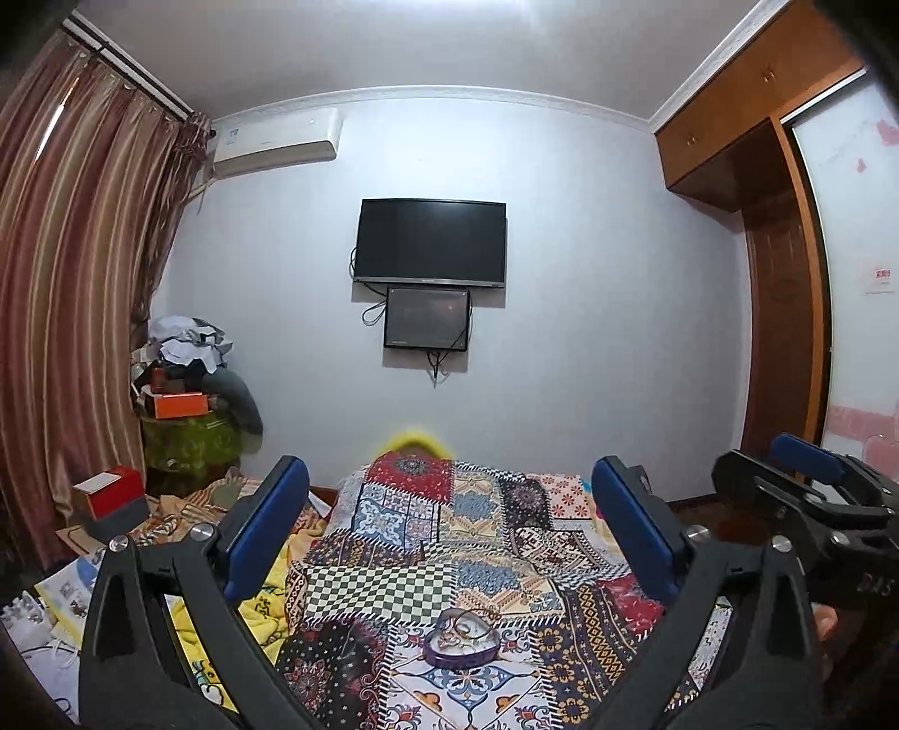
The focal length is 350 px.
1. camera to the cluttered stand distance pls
That's 1.24 m.
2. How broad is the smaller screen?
Close to 0.39 m.
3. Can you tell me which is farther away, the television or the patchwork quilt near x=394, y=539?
The television is further away.
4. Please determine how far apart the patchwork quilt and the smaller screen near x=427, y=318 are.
Somewhere around 1.09 m.
